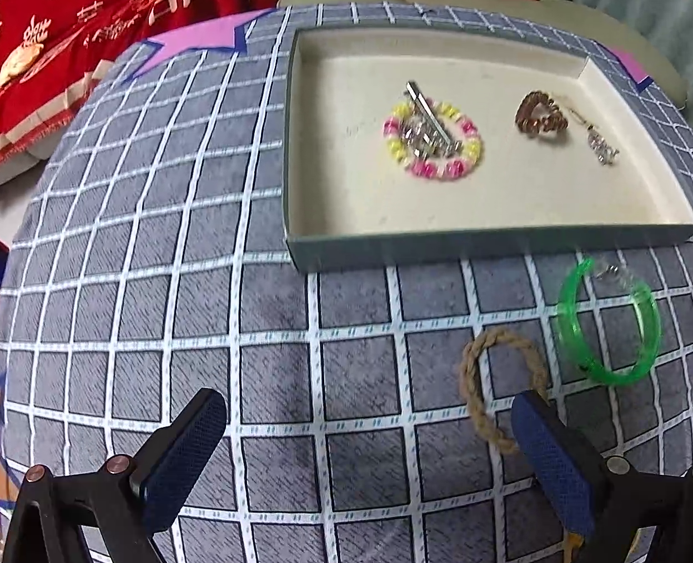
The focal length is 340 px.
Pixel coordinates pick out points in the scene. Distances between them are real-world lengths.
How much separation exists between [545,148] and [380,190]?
0.429ft

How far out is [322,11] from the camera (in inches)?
12.09

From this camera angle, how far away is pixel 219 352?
15.6cm

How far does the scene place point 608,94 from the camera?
0.714 ft

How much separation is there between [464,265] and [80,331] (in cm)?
22.7

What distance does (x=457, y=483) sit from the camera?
127mm

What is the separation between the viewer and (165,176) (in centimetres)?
20.4

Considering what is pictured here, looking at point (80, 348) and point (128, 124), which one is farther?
point (128, 124)

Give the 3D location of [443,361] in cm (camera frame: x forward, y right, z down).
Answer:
(15.1, 4.5, 3.7)

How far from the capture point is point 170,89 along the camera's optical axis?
25.1 centimetres

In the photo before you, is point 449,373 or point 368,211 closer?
point 449,373

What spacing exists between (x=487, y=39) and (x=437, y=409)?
29.9 cm

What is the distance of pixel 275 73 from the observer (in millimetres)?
248

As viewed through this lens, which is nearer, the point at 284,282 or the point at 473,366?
the point at 473,366

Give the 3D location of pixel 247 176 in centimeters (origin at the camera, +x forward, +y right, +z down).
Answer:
(19.9, -6.2, -6.5)

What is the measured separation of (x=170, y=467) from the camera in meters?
0.07

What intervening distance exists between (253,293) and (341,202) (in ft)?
0.22

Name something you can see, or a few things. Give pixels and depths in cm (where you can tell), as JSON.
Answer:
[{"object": "gold-and-silver charm", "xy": [597, 141], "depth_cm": 20.2}, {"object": "brown coil band", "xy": [539, 116]}, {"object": "cream tray", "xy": [497, 241], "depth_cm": 15.2}]
